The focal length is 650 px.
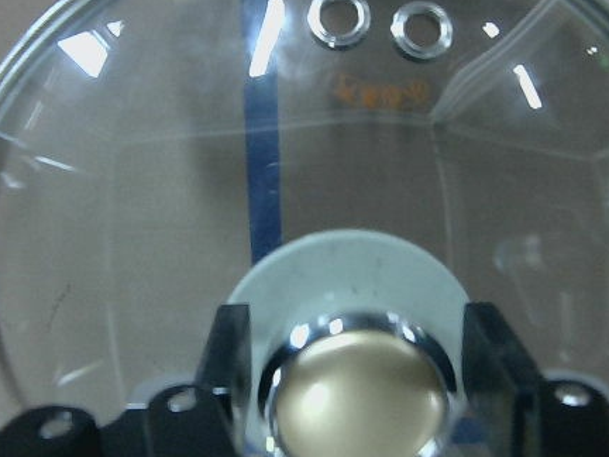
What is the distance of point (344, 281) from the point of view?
6.00 inches

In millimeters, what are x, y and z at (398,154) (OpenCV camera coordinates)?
(28, -22, 197)

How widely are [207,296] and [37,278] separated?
5.1 cm

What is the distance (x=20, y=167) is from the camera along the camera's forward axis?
0.633 ft

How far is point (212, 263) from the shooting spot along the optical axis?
200mm

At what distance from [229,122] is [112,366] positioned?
8.2 centimetres

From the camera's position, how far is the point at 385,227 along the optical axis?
20.0cm

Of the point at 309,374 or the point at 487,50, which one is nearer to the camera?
the point at 309,374

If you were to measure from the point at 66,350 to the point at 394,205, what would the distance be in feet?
0.356

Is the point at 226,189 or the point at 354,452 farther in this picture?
the point at 226,189

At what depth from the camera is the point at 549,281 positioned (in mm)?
203

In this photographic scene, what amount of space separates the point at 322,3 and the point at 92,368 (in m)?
0.129

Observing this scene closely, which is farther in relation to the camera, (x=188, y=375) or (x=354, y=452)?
(x=188, y=375)

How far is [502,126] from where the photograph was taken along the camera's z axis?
7.66 inches

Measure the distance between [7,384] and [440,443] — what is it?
0.436ft

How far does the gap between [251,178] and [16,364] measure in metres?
0.090

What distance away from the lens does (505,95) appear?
0.192 m

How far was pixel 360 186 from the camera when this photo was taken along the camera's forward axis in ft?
0.650

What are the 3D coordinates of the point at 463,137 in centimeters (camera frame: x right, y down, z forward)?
(4.8, -2.8, 19.6)

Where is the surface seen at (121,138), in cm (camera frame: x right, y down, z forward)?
(-5.4, -2.7, 19.3)

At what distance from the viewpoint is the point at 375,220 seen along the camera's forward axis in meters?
0.200
